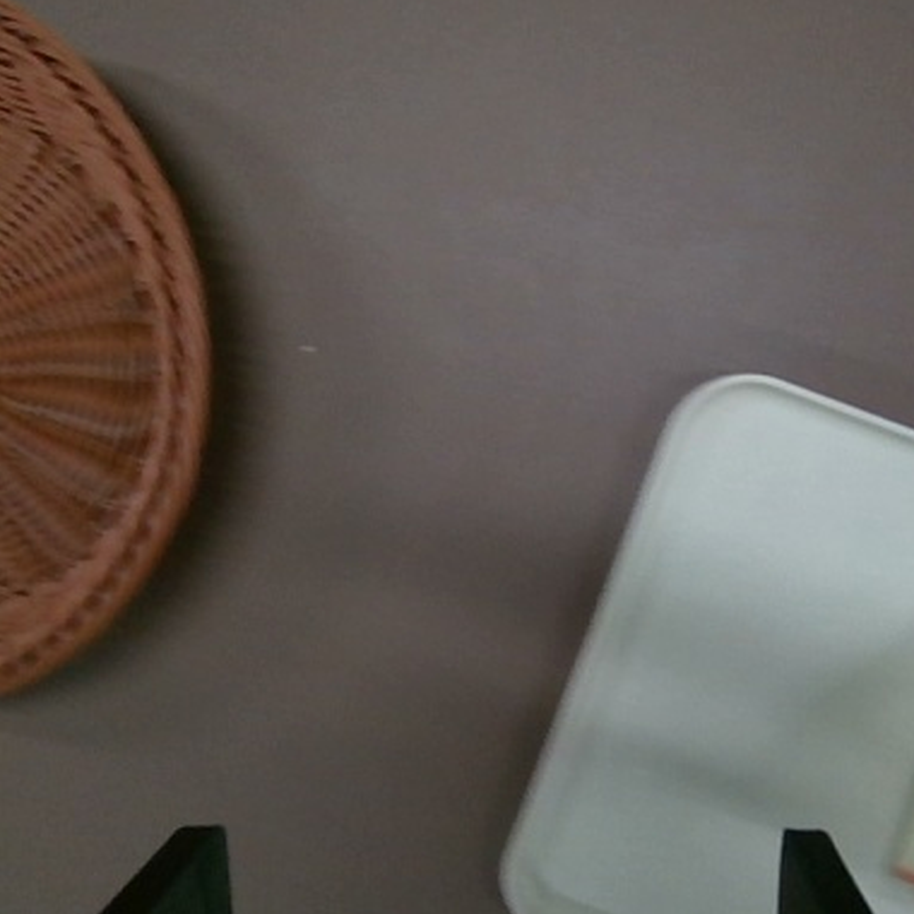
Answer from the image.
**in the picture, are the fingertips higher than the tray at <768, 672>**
No.

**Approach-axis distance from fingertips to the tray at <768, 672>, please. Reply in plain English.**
The approach depth from the fingertips to the tray at <768, 672> is about 8.9 in.

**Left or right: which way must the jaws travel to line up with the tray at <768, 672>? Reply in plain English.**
From the hand's current position, the tray at <768, 672> is to the right.

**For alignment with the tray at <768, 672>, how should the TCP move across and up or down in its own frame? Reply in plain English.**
The in-plane displacement from the gripper axis to the tray at <768, 672> amounts to 3.6 in right and 1.6 in down.

